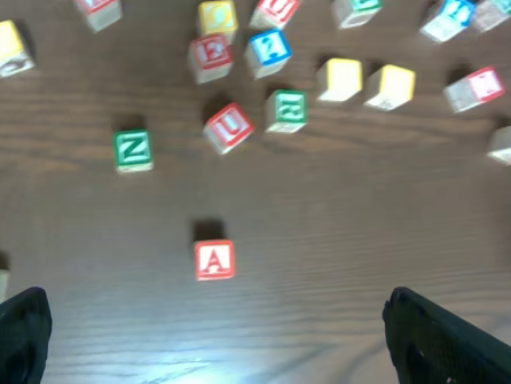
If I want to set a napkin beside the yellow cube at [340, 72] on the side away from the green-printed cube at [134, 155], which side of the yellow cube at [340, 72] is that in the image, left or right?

right

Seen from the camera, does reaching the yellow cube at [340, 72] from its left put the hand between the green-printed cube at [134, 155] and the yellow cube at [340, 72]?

yes

